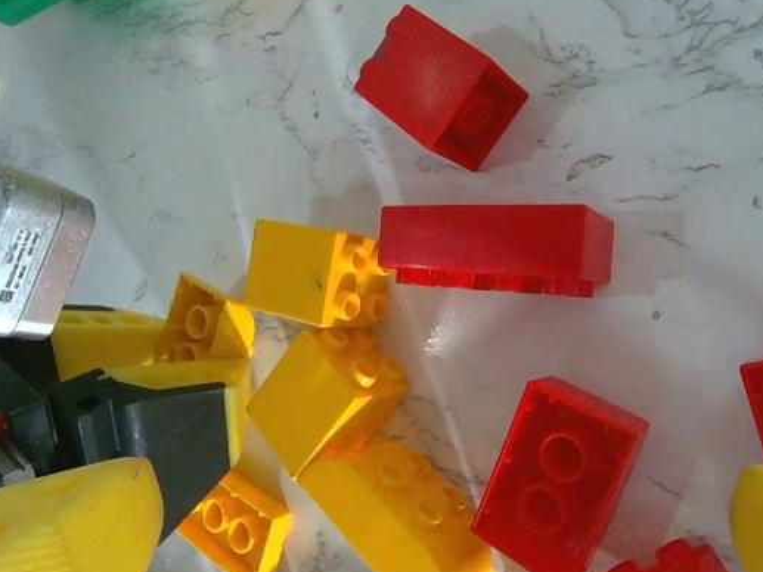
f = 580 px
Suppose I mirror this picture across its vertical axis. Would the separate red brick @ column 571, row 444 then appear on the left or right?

left

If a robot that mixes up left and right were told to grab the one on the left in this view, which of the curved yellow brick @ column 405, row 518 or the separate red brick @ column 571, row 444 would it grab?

the separate red brick

